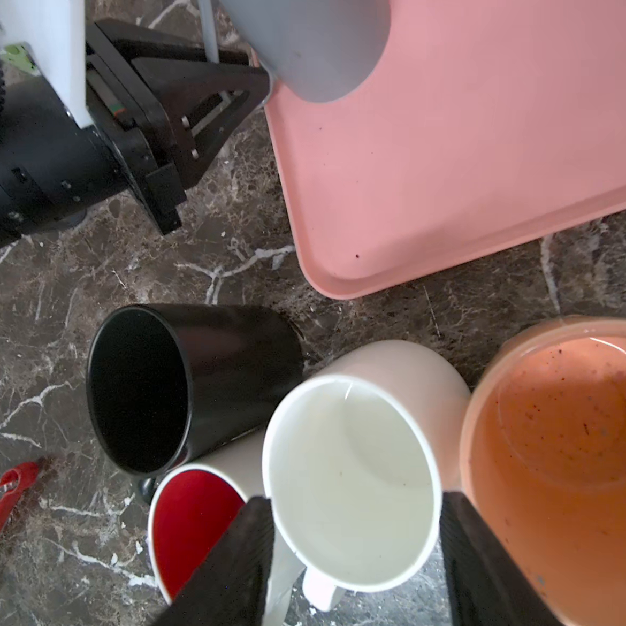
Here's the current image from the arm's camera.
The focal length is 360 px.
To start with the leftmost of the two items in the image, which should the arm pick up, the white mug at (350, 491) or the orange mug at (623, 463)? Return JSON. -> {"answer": "the white mug"}
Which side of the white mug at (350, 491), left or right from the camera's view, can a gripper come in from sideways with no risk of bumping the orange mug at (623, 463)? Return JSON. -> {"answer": "left"}
